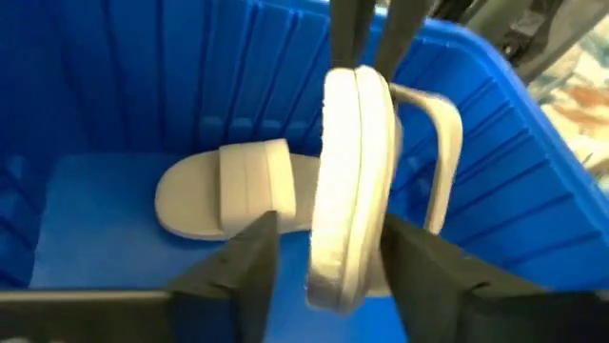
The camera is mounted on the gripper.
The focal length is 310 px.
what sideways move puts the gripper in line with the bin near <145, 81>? 149 mm to the left, more or less.
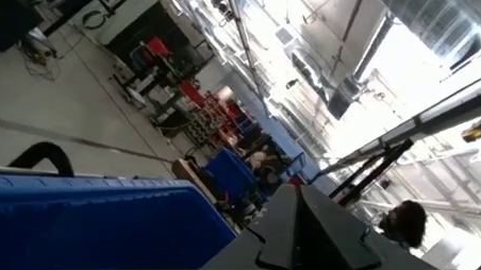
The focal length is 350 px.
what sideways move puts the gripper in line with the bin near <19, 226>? 202 mm to the left, more or less.
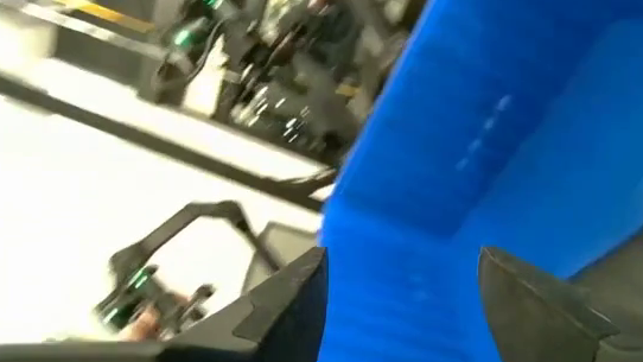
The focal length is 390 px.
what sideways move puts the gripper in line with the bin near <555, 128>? 215 mm to the right, more or less.
